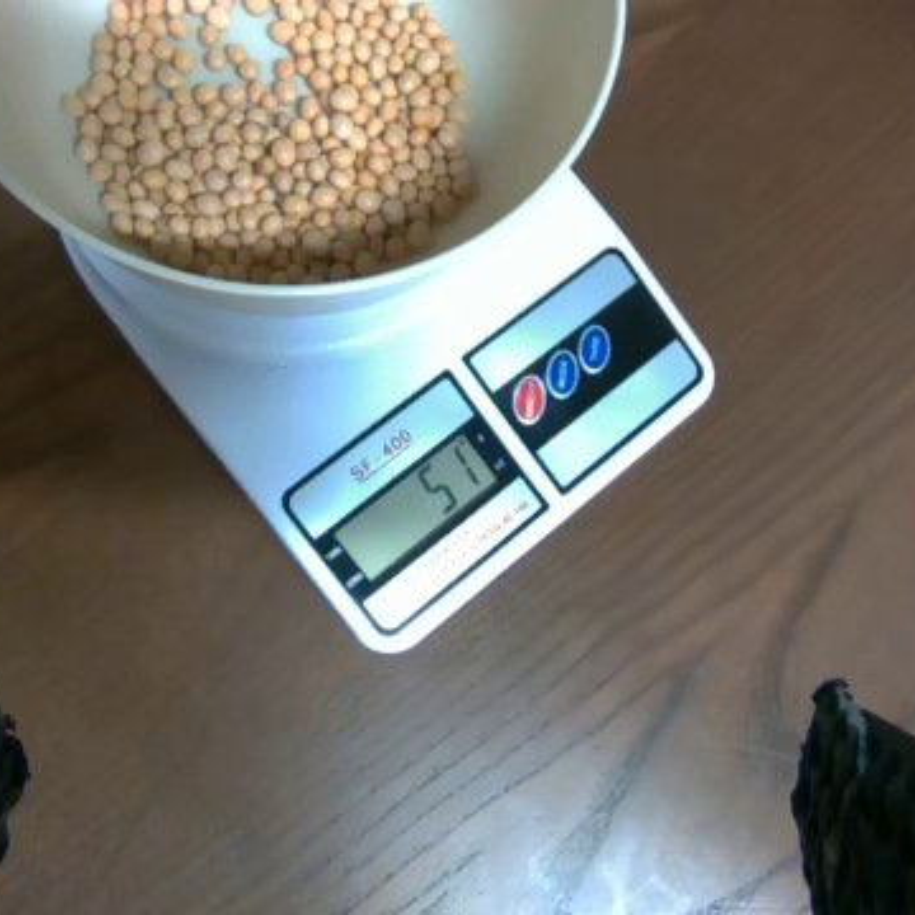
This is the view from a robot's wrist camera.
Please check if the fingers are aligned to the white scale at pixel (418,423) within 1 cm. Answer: no
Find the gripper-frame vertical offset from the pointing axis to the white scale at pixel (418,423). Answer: Go 1.3 in down.
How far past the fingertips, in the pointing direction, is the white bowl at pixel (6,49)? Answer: Still 6.5 in.
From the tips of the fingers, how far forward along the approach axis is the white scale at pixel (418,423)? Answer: Estimated 6.6 in.
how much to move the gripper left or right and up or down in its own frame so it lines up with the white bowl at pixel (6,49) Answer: Shift 4.2 in to the left and 2.9 in up.
